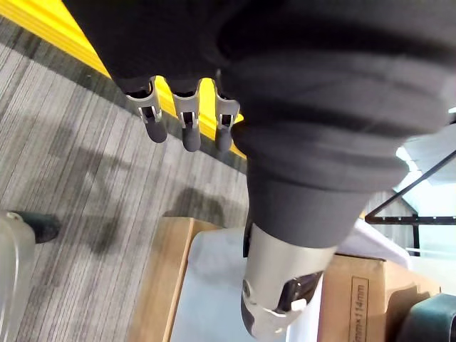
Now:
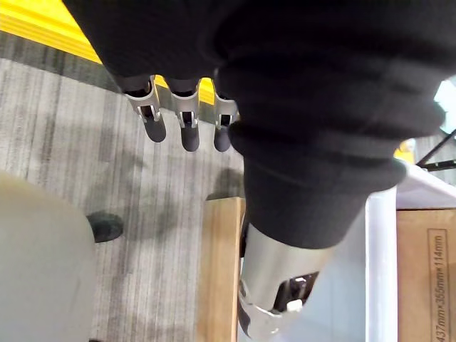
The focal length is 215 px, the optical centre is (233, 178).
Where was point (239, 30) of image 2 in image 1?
on the gripper
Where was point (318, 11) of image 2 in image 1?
on the gripper
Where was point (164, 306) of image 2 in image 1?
[89, 329]
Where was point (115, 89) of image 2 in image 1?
[87, 85]
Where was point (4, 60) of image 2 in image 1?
out of view
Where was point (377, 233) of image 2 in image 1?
hidden
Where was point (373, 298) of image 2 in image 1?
out of view
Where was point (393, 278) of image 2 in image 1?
[314, 325]
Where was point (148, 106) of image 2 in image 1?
on the gripper
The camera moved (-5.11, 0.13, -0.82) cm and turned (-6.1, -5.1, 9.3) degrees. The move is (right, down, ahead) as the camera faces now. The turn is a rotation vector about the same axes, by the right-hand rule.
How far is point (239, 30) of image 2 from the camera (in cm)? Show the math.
Match in image 1: it moves with the camera, so can't triangulate
Depth ~ 5.5 cm
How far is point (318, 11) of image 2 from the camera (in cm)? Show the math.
Match in image 1: it moves with the camera, so can't triangulate
Depth ~ 4.6 cm
